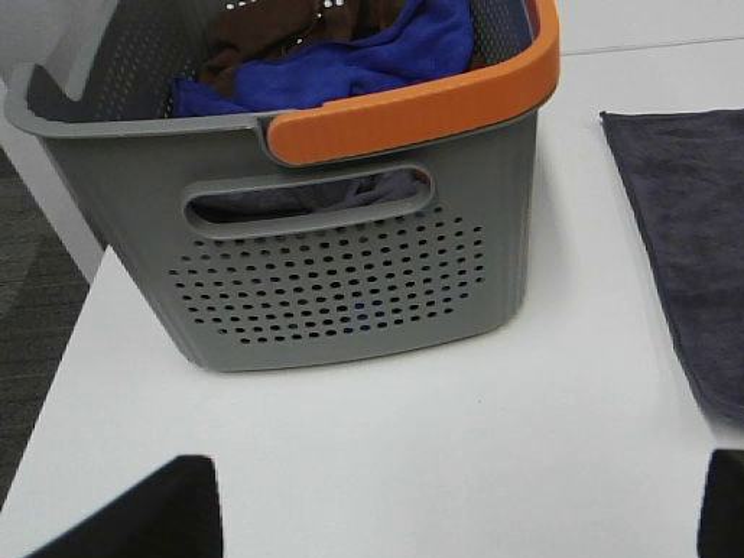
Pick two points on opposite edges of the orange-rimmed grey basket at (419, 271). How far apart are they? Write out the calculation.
Physical size: about 22.7 cm
Edge pixels: (70, 185), (530, 185)
Apparent size = 530 - 70 = 460 px
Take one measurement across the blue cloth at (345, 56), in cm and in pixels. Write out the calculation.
Physical size: about 23.3 cm
Edge pixels: (174, 96), (471, 28)
Apparent size = sqrt((471 - 174)^2 + (96 - 28)^2) = 305 px
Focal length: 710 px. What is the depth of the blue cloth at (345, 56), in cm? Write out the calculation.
Depth = focal length * physical size / apparent size = 710 * 23.3 / 305 = 54.2 cm
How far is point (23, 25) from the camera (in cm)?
52.2
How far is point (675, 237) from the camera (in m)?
0.516
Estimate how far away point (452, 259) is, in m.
0.399
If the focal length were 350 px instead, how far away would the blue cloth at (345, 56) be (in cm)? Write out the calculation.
Depth = focal length * physical size / apparent size = 350 * 23.3 / 305 = 26.7 cm
